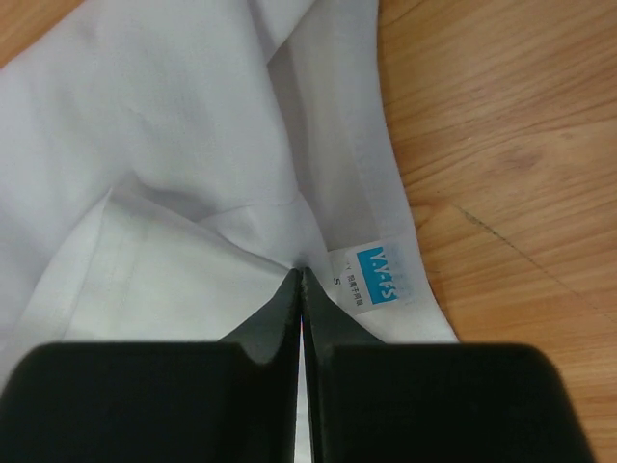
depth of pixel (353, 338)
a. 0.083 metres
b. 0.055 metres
a

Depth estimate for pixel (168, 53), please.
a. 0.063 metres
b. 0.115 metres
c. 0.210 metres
b

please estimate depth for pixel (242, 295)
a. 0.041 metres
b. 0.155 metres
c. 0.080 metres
b

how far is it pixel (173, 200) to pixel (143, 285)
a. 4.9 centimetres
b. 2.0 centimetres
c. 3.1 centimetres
a

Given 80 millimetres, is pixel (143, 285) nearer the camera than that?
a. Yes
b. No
b

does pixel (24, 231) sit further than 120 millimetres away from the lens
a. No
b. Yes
b

